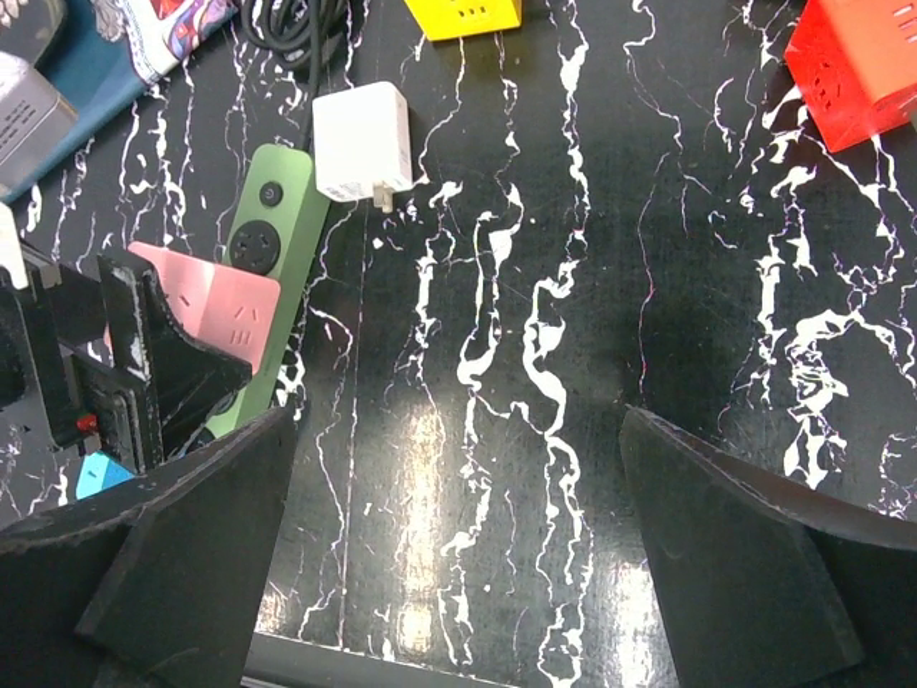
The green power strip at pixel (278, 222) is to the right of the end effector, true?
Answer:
no
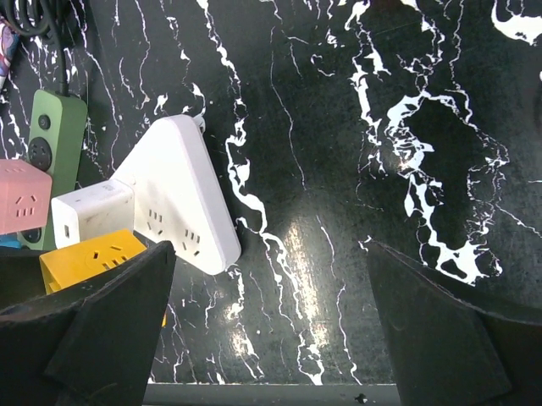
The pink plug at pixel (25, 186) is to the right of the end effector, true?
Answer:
no
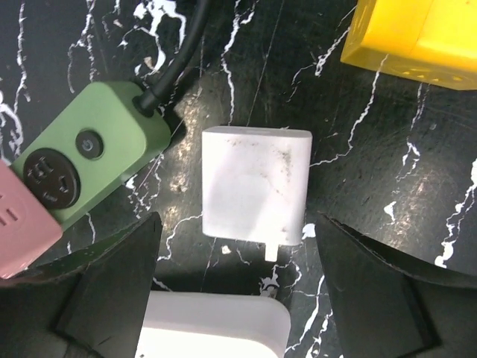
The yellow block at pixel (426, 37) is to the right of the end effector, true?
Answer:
yes
